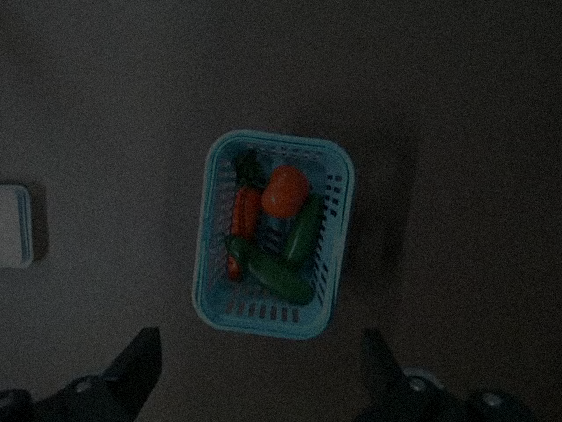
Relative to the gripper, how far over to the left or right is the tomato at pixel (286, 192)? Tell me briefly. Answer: Probably 14 millimeters to the right.
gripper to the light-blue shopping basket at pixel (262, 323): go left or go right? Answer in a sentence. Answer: It's left for the light-blue shopping basket at pixel (262, 323).
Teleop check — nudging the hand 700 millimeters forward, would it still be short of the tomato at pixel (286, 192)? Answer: no
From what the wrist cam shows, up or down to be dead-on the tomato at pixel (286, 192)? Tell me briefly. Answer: In the picture, up.
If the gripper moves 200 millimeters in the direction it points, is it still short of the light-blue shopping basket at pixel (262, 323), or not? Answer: yes
